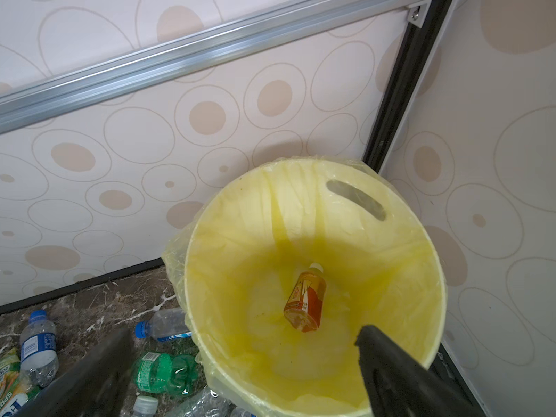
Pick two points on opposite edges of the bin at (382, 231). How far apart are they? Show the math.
Real size ≈ 24.6 cm
Edge pixels: (192, 333), (435, 249)
Apparent size = √((435 − 192)² + (333 − 249)²) = 257 px
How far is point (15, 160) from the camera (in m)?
0.35
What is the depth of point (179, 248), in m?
0.27
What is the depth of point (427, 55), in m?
0.34
